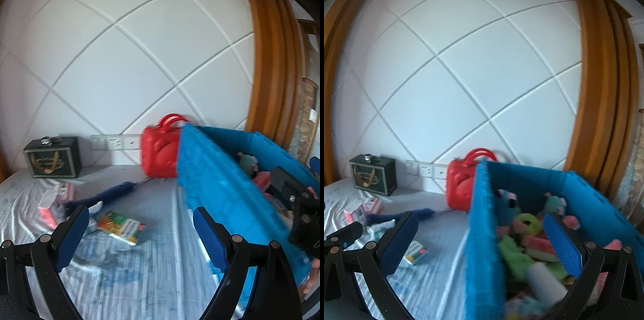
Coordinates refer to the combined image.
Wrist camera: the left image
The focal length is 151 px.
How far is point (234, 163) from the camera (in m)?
0.270
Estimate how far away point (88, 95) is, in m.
0.599
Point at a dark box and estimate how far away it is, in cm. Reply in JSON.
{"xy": [52, 157], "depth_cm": 60.6}
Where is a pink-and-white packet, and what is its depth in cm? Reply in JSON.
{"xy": [54, 204], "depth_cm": 40.8}
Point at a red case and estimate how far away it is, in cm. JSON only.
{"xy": [160, 154], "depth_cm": 62.2}
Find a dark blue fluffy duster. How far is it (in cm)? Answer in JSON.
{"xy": [103, 194], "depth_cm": 55.7}
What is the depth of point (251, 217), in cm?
18.4
